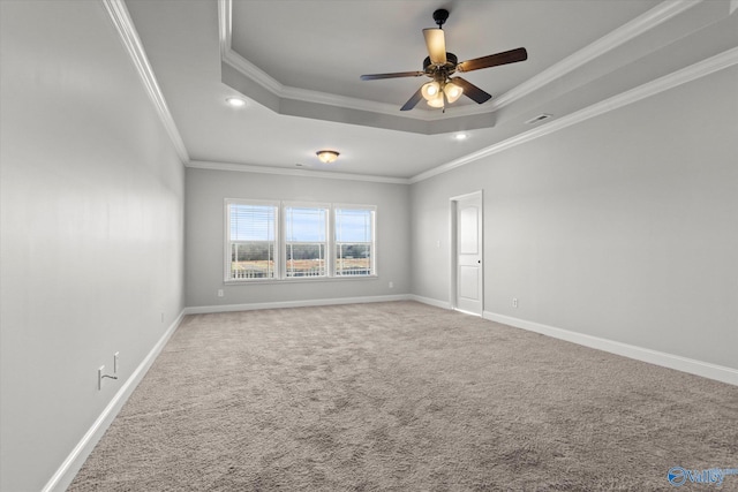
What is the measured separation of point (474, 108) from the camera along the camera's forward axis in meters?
4.67

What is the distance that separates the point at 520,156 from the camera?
16.7 ft

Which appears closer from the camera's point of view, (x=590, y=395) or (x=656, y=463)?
(x=656, y=463)

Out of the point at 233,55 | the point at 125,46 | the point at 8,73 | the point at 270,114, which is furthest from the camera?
the point at 270,114

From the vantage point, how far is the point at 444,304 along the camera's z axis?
6.75m

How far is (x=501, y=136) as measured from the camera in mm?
5023

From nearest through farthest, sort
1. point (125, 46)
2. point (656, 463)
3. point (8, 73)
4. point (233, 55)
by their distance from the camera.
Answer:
point (8, 73)
point (656, 463)
point (125, 46)
point (233, 55)

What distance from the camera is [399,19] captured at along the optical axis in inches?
116

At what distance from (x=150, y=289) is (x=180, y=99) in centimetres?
198

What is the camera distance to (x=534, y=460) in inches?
74.2

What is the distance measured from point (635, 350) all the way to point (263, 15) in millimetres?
4618

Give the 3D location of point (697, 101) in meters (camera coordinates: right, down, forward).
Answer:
(2.88, -1.27, 3.16)

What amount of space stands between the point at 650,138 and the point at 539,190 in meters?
1.41

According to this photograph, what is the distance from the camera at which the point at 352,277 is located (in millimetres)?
7480

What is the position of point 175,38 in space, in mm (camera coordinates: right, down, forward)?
(-1438, -1545, 2682)

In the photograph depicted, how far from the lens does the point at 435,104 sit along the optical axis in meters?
3.32

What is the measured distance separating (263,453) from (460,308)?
16.4 feet

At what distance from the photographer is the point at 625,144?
375cm

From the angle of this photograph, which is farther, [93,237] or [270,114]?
[270,114]

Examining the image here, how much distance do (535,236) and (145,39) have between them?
4.69m

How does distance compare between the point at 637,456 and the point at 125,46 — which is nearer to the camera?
the point at 637,456

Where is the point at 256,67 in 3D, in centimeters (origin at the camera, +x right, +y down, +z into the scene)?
(-115, -183, 368)

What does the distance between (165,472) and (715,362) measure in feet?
13.5
